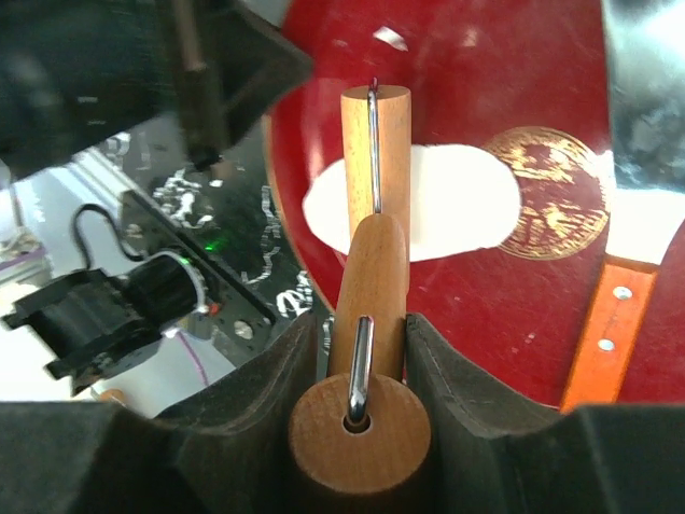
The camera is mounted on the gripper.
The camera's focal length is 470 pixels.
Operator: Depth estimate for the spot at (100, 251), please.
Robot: The camera is 54.8 centimetres from the spot at (100, 251).
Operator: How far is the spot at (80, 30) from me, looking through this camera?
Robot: Estimated at 15.1 centimetres.
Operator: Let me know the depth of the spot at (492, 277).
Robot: Approximately 26.4 centimetres.
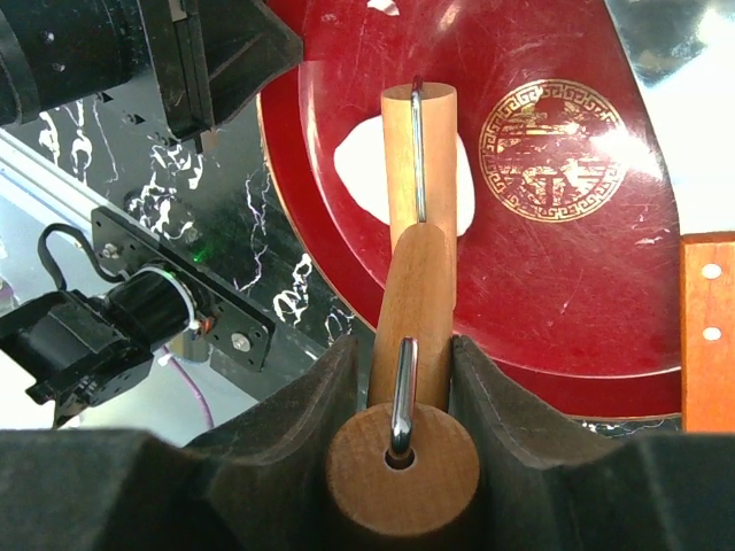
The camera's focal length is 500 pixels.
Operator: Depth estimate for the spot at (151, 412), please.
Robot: The camera is 63.8 centimetres from the spot at (151, 412).
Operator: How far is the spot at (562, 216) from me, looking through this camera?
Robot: Estimated at 25.2 centimetres.
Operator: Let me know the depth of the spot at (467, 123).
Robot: Approximately 25.3 centimetres.
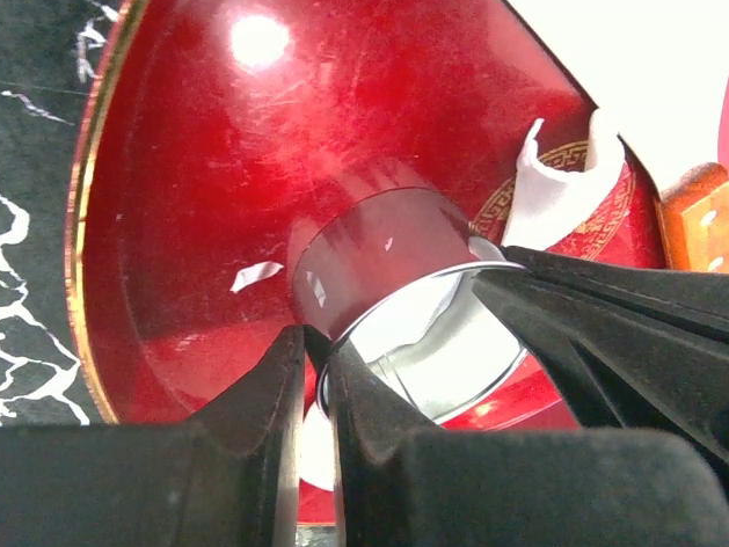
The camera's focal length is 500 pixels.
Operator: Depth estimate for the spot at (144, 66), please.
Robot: The camera is 9.3 centimetres from the spot at (144, 66).
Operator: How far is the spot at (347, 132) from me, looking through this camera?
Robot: Estimated at 12.5 centimetres.
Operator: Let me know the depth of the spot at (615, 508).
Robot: Approximately 3.2 centimetres.
